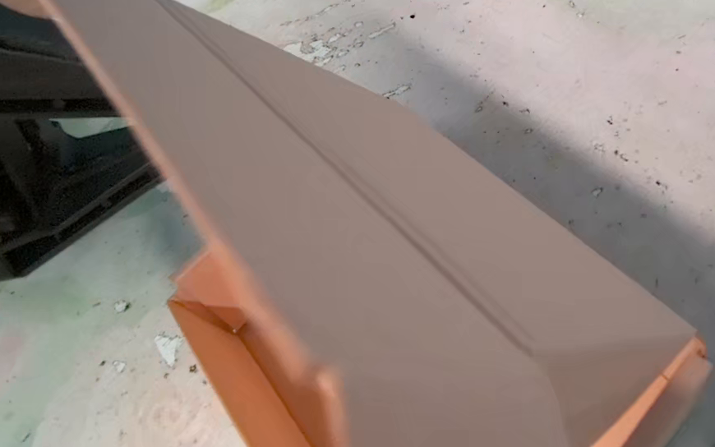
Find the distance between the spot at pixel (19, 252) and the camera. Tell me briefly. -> It's 7.6 inches away.
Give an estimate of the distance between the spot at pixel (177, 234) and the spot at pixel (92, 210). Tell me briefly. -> It's about 3.9 inches.
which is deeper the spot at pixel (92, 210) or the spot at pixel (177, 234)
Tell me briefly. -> My answer is the spot at pixel (177, 234).
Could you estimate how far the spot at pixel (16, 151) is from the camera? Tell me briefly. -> Roughly 7.1 inches.
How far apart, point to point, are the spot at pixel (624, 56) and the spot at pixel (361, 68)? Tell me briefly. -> The distance is about 5.5 inches.
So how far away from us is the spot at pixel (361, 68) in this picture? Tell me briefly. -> Looks like 11.9 inches.
